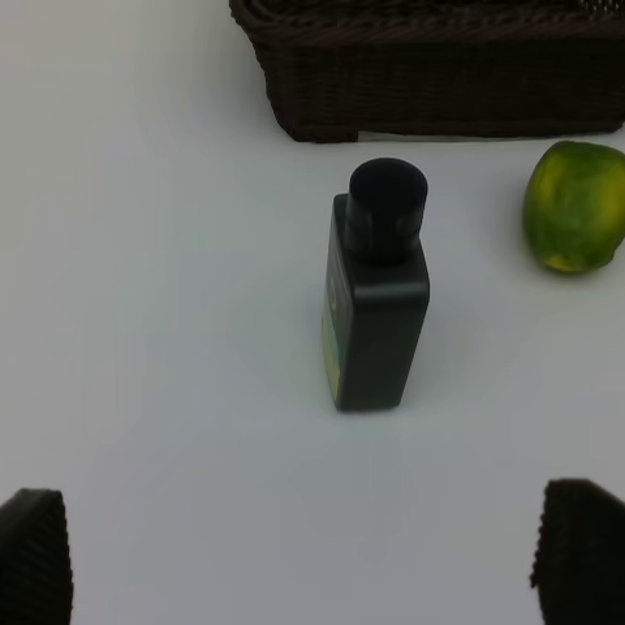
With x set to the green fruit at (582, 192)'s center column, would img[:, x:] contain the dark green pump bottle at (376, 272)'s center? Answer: no
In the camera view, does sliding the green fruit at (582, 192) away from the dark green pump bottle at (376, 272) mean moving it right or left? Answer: right
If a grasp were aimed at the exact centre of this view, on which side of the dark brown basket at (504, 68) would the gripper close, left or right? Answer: left
